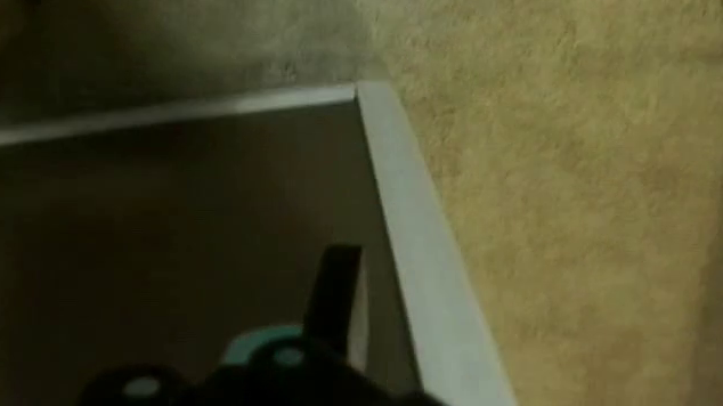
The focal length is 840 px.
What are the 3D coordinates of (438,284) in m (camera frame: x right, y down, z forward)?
(0.069, 0.072, 0.742)

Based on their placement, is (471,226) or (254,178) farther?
(471,226)

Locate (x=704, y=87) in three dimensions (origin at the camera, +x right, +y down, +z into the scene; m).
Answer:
(0.576, -0.195, 1.360)

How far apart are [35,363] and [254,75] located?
0.688 m

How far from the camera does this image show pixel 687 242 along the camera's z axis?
1.498 meters

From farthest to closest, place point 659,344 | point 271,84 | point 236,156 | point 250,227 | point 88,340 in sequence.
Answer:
point 659,344
point 271,84
point 236,156
point 250,227
point 88,340

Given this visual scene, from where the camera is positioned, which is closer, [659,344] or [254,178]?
[254,178]

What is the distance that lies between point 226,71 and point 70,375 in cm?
70.3

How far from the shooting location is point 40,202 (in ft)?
3.467

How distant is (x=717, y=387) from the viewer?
5.428ft

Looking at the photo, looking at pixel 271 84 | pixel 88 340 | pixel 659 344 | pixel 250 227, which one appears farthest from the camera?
pixel 659 344

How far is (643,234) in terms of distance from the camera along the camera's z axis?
148.6 cm

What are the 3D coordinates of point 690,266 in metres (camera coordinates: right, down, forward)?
(0.614, 0.118, 1.521)

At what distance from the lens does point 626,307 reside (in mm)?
1555

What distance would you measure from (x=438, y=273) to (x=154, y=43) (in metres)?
0.716

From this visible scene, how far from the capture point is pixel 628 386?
1640 mm

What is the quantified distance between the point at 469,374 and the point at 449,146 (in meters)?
0.795

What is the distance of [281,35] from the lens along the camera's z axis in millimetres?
1289

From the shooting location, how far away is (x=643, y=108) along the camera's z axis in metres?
1.375

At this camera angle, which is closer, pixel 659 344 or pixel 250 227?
pixel 250 227

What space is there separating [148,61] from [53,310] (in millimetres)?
589

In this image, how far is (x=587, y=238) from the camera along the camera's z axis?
1482mm

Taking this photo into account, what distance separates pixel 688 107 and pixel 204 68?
0.798m
